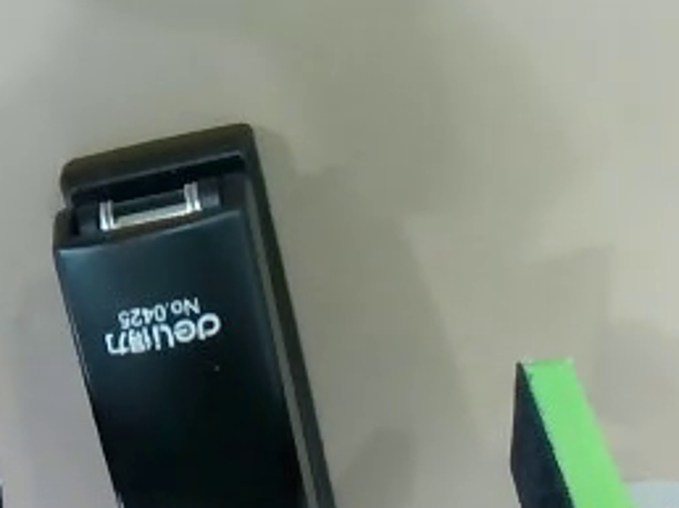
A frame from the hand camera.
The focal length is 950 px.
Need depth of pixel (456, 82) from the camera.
Estimated at 15.8 centimeters.
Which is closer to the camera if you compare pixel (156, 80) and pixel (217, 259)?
That's pixel (217, 259).
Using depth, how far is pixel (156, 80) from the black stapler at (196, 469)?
It's about 6.3 centimeters.
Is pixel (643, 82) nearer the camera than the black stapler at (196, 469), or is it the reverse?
It looks like the black stapler at (196, 469) is nearer.
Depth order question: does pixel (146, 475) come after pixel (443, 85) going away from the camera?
No
